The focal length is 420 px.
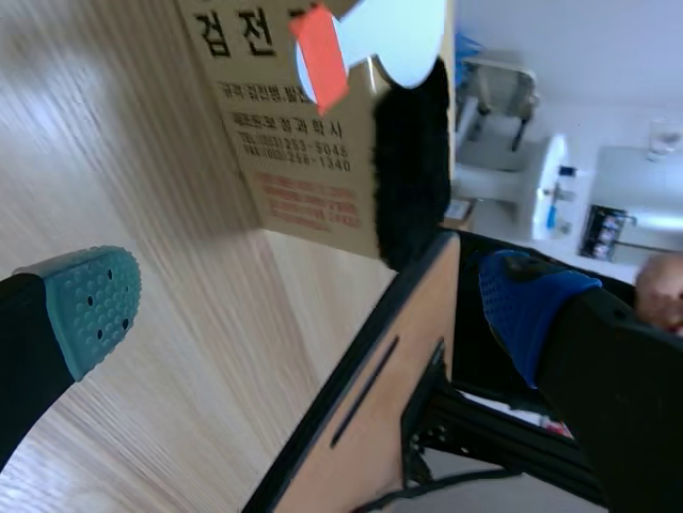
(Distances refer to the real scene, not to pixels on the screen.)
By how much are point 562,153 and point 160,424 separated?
2373mm

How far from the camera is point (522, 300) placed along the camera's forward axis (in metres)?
0.095

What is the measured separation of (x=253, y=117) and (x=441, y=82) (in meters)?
0.100

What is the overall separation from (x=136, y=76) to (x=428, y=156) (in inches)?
5.78

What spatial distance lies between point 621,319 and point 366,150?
0.142 m

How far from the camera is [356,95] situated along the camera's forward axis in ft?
0.593

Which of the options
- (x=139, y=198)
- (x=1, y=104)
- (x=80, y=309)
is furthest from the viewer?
(x=139, y=198)

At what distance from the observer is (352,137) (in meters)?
0.196

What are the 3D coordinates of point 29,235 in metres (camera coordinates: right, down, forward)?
(-0.133, -0.008, 0.172)

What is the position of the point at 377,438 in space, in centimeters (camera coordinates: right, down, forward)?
(4.4, 27.7, 62.4)

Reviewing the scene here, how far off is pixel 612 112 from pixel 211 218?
249.4 cm

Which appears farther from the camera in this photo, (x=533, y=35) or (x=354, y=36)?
(x=533, y=35)

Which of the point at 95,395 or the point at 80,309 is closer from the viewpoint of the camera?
the point at 80,309

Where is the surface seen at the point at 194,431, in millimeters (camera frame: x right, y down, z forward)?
(-106, 122, 285)

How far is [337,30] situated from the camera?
0.145m

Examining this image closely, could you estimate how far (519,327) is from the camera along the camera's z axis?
96 mm

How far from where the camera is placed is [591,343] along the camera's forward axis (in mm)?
76

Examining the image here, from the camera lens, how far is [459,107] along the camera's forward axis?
2265 mm

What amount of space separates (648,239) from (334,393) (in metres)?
2.959

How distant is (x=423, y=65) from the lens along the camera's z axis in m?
0.199

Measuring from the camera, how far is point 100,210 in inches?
7.68

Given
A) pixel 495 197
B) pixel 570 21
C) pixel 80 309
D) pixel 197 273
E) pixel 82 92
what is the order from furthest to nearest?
pixel 495 197 > pixel 570 21 > pixel 197 273 > pixel 82 92 > pixel 80 309

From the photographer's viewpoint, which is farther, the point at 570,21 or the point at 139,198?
the point at 570,21
